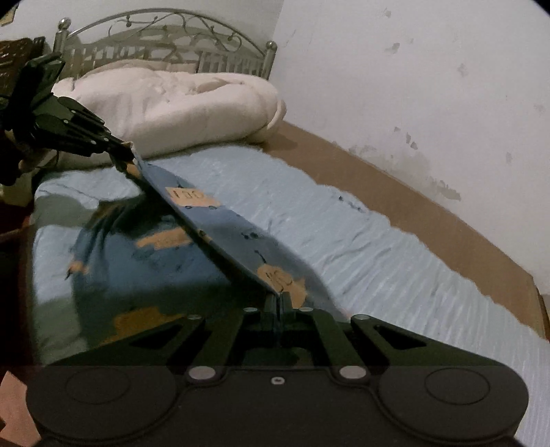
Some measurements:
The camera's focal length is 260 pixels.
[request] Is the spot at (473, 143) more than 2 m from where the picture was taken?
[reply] Nope.
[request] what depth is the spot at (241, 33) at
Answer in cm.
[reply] 136.2 cm.
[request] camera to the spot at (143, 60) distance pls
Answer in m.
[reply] 1.057 m.
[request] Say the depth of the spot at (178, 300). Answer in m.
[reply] 0.261 m.
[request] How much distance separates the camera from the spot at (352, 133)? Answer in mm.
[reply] 1377 mm.
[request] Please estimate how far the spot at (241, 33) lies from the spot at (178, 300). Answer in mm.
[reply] 1851 mm.
